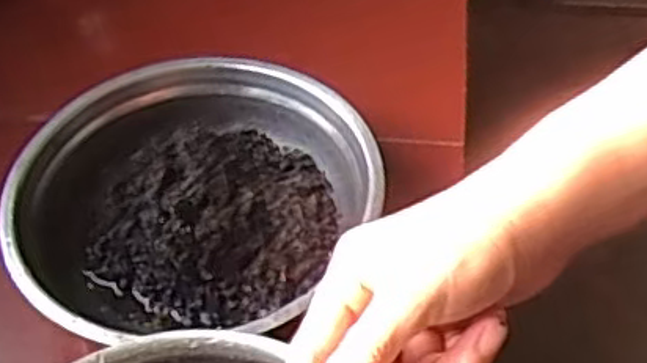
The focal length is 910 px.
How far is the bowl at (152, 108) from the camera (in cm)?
61.7
